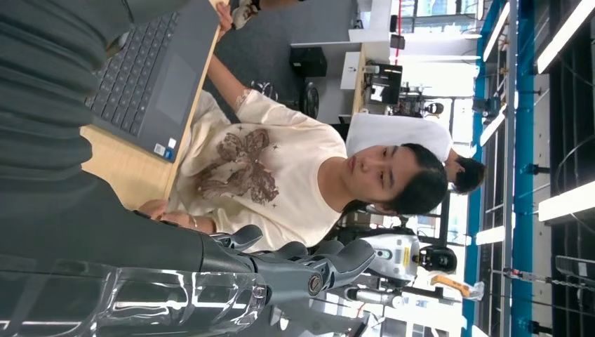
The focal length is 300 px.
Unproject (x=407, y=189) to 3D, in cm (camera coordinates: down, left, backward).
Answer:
(3.7, -24.5, -67.1)

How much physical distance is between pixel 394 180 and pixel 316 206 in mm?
225

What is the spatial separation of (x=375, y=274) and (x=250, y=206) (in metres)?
1.395

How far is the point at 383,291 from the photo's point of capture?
1971mm

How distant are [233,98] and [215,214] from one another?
34.3 centimetres

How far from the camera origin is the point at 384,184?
0.689m

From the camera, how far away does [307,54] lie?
2.993 metres

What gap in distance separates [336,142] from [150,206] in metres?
0.530

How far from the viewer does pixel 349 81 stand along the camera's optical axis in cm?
277.9

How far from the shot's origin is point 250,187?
83.5 centimetres

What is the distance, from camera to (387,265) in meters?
1.897

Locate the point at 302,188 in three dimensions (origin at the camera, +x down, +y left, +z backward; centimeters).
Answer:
(4.4, -1.6, -82.2)

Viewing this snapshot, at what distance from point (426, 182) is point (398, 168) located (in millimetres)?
66

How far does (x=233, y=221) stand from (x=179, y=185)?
0.220 metres

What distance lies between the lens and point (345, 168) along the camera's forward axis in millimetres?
755

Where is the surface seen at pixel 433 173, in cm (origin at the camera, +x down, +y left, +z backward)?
(0.3, -30.1, -66.5)

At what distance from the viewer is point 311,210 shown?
80.8 centimetres

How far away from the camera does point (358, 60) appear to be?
278.8cm
